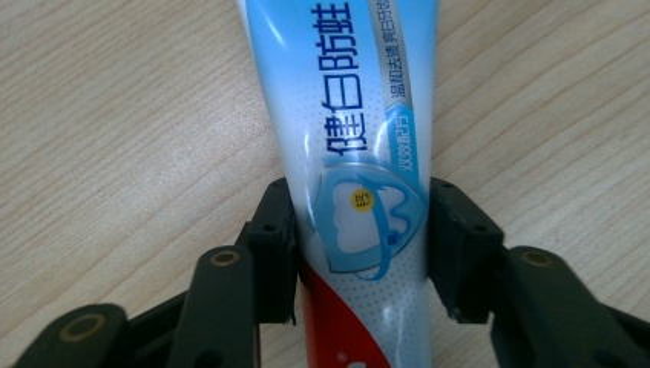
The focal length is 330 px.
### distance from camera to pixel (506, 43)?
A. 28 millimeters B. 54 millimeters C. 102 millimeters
C

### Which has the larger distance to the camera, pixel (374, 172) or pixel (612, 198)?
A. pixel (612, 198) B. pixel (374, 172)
A

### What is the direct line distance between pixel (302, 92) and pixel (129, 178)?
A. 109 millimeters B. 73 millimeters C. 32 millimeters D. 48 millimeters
B

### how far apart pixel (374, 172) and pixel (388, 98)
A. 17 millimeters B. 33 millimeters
A

